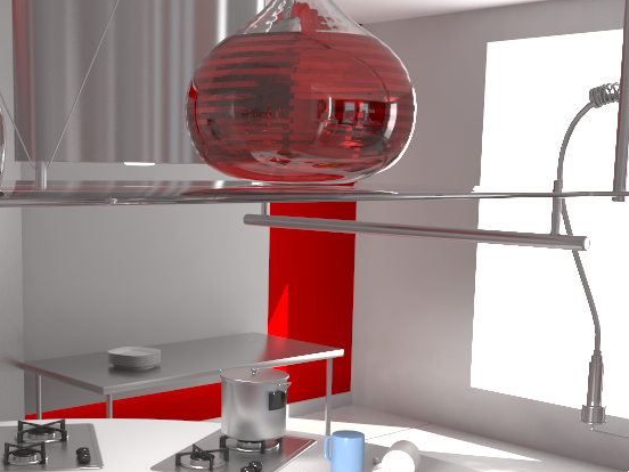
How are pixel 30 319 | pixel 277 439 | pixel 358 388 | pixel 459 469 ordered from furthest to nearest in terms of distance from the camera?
pixel 358 388, pixel 30 319, pixel 277 439, pixel 459 469

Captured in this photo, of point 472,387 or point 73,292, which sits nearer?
point 73,292

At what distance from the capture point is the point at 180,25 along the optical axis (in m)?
2.34

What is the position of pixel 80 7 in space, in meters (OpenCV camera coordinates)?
(-0.53, -0.52, 2.31)

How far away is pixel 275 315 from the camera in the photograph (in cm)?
653

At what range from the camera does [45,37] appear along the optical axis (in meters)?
2.36

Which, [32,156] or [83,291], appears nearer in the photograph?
[32,156]

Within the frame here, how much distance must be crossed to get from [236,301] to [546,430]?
1.98m

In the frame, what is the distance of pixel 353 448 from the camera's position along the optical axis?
243 centimetres

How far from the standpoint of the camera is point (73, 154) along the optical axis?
2.34 meters

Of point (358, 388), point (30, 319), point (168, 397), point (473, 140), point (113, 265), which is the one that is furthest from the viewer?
point (358, 388)

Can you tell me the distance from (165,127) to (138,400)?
3.70 m

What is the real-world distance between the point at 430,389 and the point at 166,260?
2.11 m

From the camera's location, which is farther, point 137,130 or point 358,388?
point 358,388

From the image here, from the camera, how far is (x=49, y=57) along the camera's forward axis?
2.36 m

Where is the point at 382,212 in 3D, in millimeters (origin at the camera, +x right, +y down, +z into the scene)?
(449, -152, 6863)

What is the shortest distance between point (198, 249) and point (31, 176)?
1135 millimetres

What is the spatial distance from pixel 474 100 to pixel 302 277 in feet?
5.09

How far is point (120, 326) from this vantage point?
5.29m

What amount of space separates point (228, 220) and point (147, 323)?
0.79 meters

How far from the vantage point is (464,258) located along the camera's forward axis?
641 centimetres

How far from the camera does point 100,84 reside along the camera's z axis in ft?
7.60

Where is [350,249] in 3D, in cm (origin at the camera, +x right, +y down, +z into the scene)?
(24, 9, 701)
